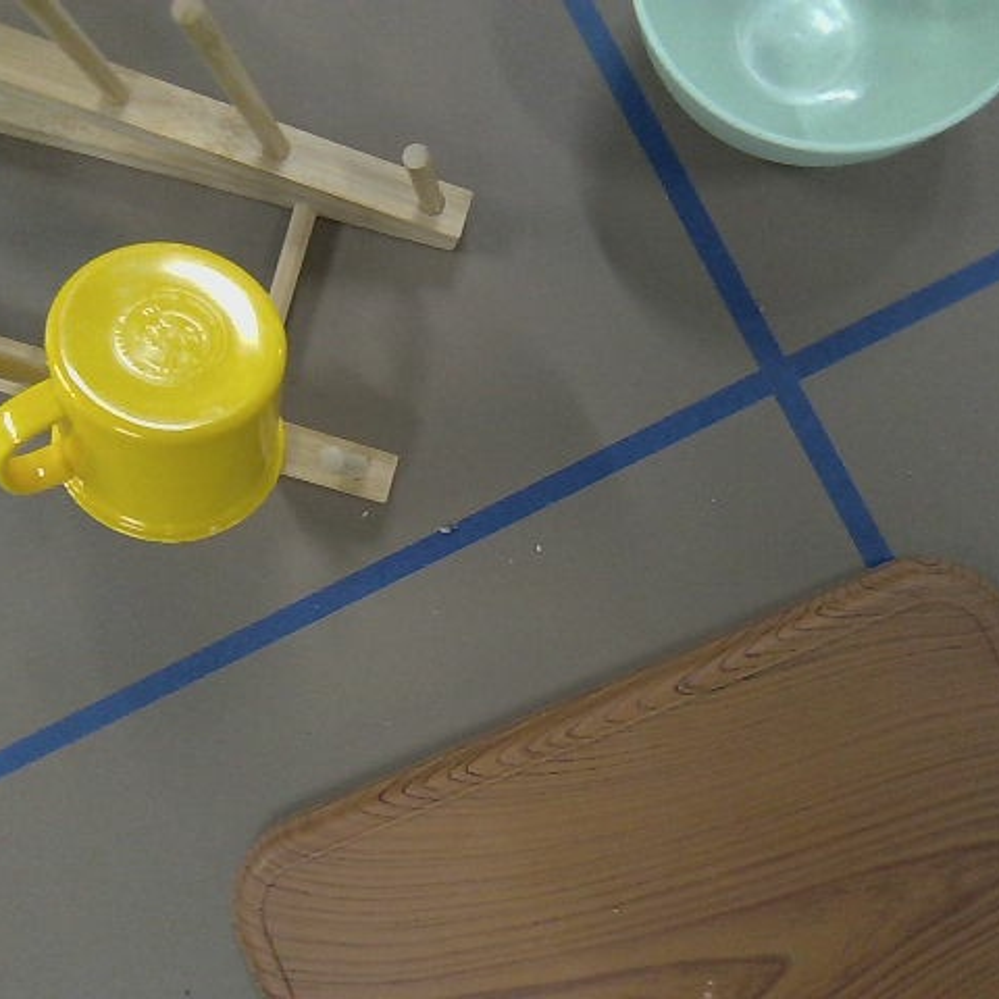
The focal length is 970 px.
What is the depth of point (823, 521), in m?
0.35
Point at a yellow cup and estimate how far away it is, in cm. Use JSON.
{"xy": [157, 406], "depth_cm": 26.4}
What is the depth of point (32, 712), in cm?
38.1
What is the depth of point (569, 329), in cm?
36.6
